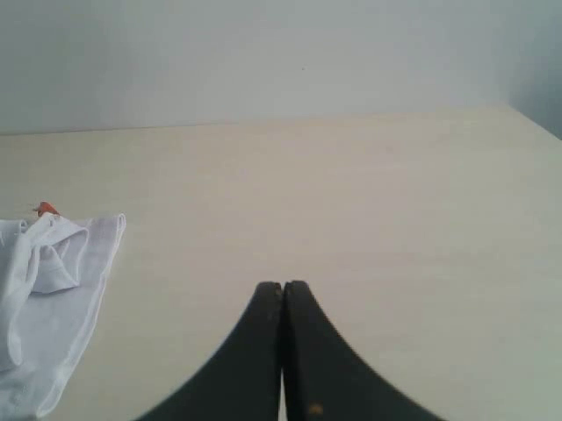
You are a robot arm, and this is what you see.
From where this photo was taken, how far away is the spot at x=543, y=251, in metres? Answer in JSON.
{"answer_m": 0.397}
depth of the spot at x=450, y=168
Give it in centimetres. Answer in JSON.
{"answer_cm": 52.8}
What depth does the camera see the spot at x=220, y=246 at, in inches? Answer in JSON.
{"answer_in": 16.5}
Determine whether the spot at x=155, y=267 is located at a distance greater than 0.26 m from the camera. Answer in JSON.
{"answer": true}
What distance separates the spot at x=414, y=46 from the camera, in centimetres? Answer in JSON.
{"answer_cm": 61.2}
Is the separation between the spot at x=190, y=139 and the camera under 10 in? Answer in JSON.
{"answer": false}
